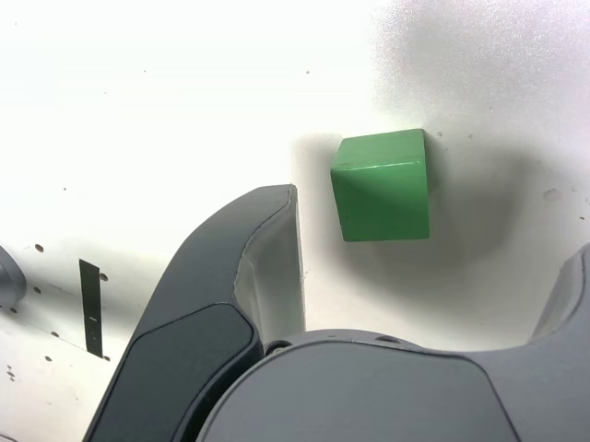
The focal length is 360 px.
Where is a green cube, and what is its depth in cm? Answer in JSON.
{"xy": [378, 172], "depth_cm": 15.4}
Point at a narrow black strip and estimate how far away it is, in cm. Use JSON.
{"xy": [88, 272], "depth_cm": 31.6}
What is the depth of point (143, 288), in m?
0.308
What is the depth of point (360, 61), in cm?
16.9
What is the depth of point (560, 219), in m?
0.183
